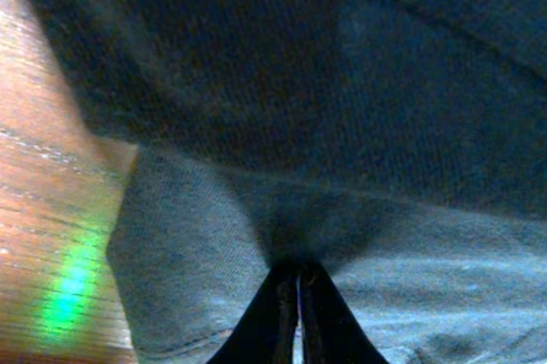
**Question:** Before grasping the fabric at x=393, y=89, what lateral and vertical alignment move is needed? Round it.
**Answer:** 0.02 m to the right and 0.05 m up

